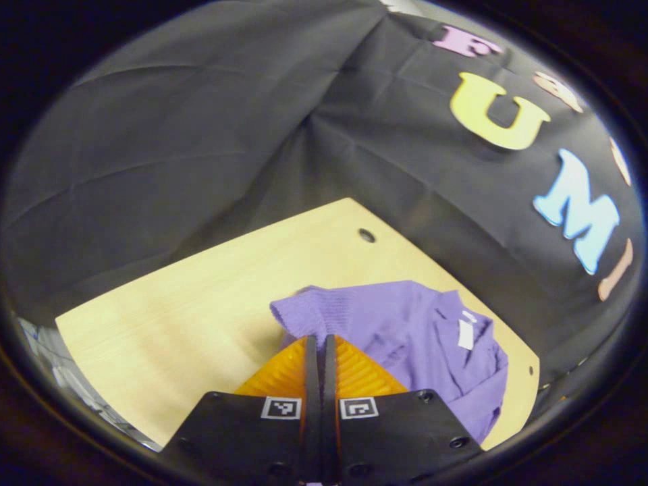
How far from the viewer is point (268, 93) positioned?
0.62 m

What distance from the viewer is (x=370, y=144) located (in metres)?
0.74

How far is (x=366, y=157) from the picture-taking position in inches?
30.10

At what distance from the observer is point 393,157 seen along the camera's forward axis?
0.70m

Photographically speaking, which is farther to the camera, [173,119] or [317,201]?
[317,201]

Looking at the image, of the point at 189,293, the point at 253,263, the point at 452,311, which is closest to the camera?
the point at 189,293

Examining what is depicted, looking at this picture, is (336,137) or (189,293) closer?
(189,293)

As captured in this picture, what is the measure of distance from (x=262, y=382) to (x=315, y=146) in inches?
38.36

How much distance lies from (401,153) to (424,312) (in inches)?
23.92

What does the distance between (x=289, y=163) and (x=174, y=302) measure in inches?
36.34

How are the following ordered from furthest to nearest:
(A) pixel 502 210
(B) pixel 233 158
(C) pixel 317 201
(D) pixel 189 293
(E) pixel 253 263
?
(C) pixel 317 201, (B) pixel 233 158, (A) pixel 502 210, (E) pixel 253 263, (D) pixel 189 293

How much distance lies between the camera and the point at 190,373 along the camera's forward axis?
159 mm

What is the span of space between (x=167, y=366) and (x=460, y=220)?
32.25 inches

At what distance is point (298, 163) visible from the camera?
95.4 cm

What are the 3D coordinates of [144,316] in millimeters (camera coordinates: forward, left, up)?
(180, 219, -100)

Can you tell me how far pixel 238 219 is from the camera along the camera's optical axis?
1036 millimetres

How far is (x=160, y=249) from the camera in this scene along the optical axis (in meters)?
0.73

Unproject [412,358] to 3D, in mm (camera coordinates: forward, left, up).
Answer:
(283, -146, -211)

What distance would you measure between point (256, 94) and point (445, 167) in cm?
74.1

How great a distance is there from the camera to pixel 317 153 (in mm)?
879

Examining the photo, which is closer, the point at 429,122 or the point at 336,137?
the point at 429,122

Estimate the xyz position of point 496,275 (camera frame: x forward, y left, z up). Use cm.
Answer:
(55.9, -59.4, -12.3)

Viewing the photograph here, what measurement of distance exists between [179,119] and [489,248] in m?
1.12
